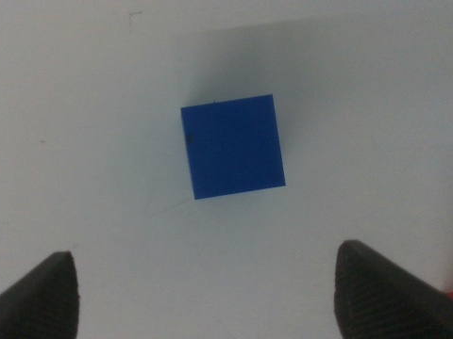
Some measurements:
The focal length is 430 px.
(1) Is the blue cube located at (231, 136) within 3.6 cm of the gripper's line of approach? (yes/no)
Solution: Yes
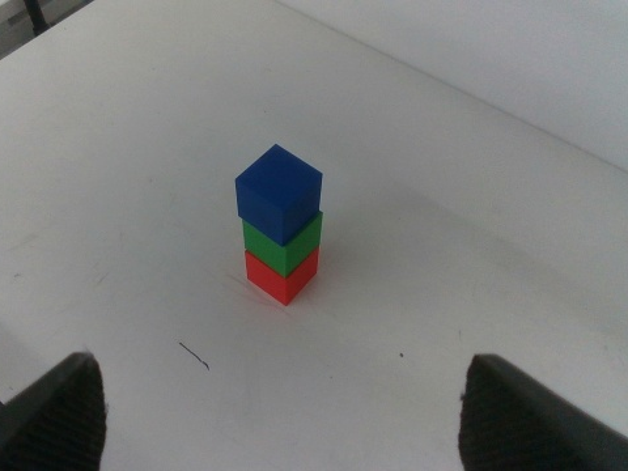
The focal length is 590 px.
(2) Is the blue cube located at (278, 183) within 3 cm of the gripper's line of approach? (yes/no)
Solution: No
